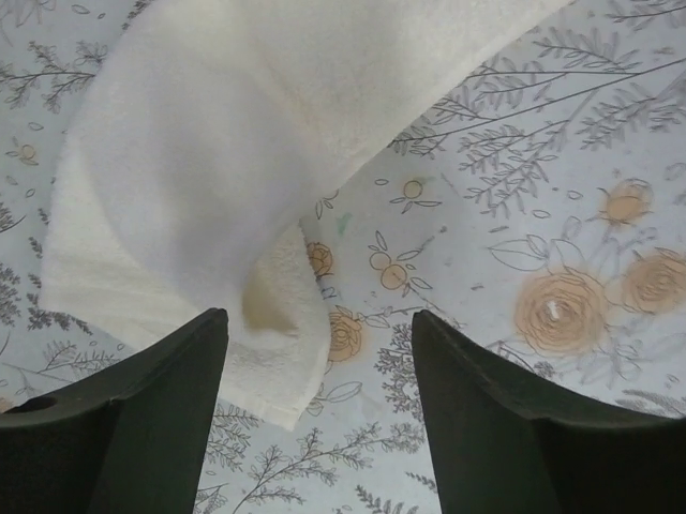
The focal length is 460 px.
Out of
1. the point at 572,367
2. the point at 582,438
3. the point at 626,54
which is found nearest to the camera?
the point at 582,438

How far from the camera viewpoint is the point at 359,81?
7.88 inches

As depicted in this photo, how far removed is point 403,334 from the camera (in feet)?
0.743

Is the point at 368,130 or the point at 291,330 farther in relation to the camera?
the point at 291,330

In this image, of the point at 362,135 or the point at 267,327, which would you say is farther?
the point at 267,327

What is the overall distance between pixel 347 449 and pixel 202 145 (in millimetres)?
170

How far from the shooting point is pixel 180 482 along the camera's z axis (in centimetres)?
10.4

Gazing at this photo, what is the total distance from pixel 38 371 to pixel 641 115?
1.093 feet

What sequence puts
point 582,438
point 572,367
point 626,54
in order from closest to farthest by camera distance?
point 582,438 → point 626,54 → point 572,367

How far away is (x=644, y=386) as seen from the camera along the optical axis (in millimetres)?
216

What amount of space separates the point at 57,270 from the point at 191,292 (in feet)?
0.264

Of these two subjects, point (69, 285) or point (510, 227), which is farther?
point (69, 285)

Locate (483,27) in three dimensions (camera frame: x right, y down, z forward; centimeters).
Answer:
(5.8, -9.6, 19.4)

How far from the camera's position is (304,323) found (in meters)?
0.231

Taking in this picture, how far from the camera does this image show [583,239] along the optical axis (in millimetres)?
206

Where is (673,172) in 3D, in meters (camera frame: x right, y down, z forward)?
(0.138, -0.035, 0.196)

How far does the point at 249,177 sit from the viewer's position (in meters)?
0.197

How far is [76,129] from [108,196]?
0.036 meters

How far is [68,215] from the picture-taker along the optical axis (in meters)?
0.221

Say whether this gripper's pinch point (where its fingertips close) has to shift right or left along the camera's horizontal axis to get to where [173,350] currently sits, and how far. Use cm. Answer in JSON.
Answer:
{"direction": "left", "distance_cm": 3.1}

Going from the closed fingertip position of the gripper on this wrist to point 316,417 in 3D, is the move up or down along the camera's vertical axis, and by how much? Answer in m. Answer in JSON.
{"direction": "down", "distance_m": 0.064}

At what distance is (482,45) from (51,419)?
200mm

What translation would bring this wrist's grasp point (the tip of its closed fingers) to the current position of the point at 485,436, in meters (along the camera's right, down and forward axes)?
(0.034, 0.012, -0.064)

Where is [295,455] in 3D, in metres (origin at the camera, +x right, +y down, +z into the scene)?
(-0.026, 0.108, 0.249)

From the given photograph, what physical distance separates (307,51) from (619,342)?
0.191 metres

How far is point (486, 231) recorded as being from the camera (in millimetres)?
211

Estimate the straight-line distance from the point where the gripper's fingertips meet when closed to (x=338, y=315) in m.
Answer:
0.081
